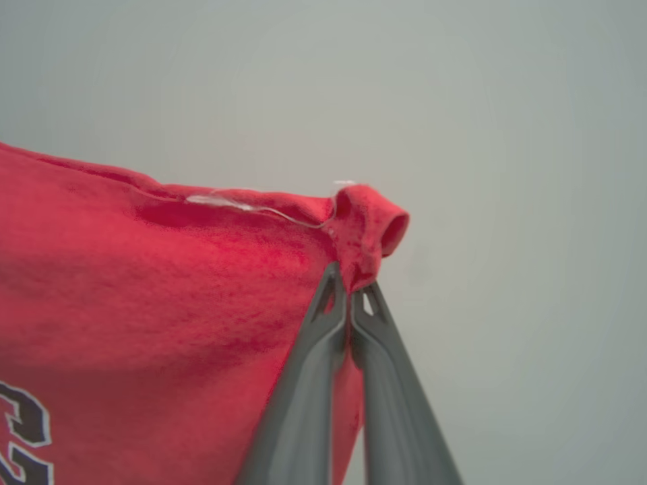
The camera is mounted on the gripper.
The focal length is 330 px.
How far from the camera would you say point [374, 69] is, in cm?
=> around 33.0 centimeters
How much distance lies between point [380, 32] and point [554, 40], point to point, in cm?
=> around 16.7 centimeters
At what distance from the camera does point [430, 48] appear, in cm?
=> around 31.9 centimeters
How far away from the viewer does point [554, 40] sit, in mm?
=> around 299 millimeters
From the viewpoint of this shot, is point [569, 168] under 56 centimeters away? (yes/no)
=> yes
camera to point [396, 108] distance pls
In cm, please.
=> around 33.2 centimeters
